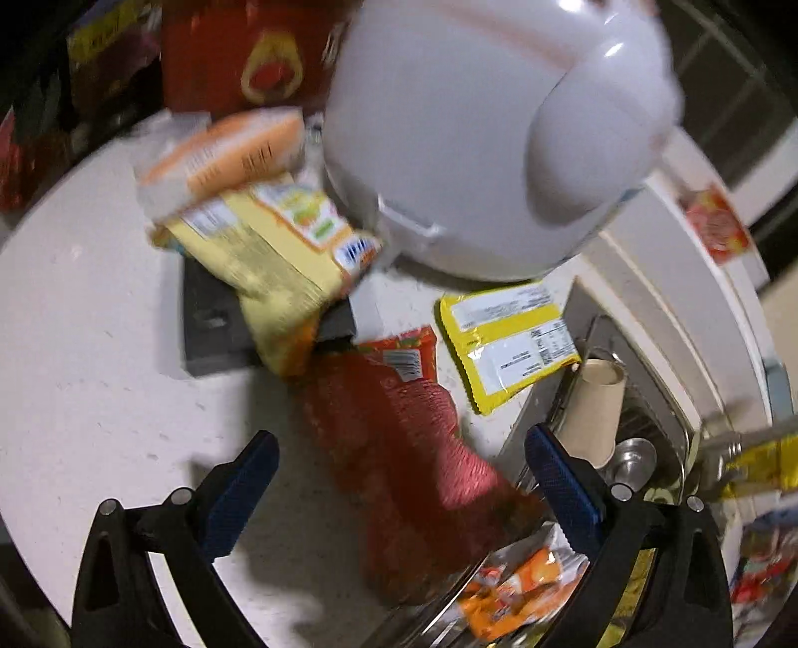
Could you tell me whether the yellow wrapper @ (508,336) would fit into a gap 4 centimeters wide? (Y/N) N
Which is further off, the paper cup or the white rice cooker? the paper cup
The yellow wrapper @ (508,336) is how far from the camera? around 19.1 centimeters
